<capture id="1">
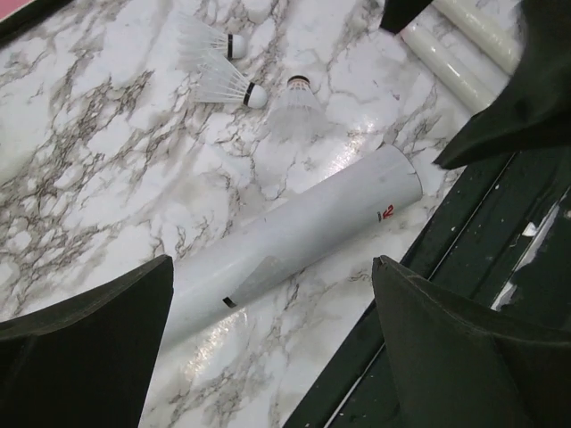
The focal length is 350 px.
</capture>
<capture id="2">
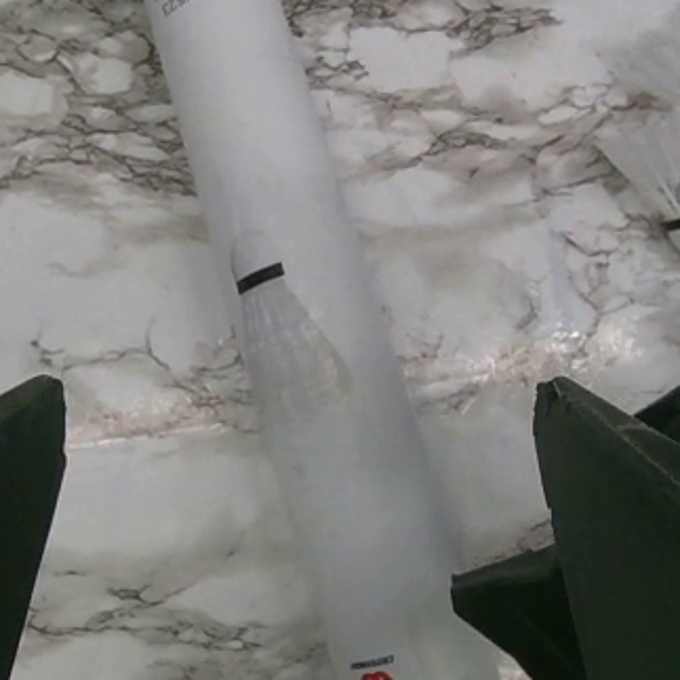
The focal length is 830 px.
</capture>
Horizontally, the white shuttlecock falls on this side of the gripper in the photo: right
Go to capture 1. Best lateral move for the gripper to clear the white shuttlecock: right.
